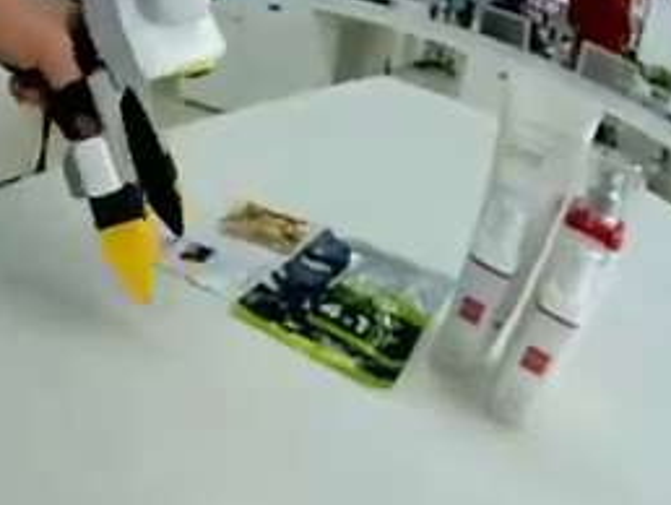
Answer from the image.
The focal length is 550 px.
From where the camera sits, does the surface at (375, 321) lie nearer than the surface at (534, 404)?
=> Nope
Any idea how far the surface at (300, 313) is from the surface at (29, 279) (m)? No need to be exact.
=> Roughly 0.19 meters
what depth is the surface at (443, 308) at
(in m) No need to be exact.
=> Roughly 0.42 meters
